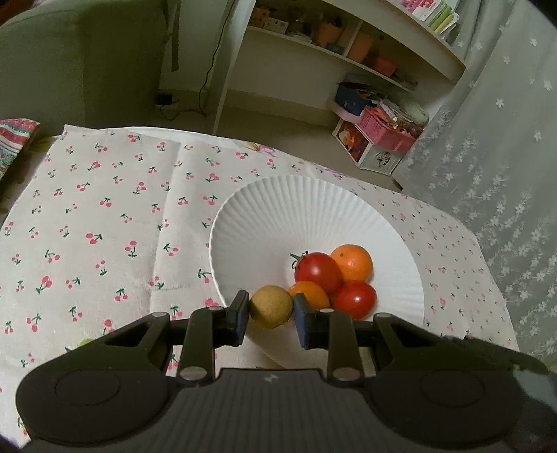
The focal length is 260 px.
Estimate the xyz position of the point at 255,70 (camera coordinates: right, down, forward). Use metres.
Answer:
(-0.069, -0.782, 1.023)

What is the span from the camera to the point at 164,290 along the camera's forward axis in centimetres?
19.6

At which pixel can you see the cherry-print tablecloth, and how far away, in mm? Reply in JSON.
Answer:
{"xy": [104, 227], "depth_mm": 209}

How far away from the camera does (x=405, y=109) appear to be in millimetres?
1037

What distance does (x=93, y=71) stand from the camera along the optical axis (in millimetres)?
228

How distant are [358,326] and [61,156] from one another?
350 mm

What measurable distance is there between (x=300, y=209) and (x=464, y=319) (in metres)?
0.290

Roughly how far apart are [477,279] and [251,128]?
3.405 feet

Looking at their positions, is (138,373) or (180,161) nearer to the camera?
(138,373)

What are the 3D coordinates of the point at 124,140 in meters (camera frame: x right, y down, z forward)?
(-0.186, -0.125, 0.275)

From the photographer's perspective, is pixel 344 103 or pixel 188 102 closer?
pixel 188 102

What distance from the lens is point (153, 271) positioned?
0.663 feet

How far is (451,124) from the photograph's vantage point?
0.788 meters

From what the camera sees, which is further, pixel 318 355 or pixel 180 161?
pixel 180 161

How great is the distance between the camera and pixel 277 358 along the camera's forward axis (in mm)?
147

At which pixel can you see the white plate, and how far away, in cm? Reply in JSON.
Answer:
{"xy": [265, 209], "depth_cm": 24.4}

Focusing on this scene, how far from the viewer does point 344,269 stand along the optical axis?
0.732ft

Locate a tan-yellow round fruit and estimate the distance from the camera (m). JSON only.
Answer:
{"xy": [272, 306], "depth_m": 0.138}

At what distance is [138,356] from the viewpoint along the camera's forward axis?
6.2 cm

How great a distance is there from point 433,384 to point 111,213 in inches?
10.61
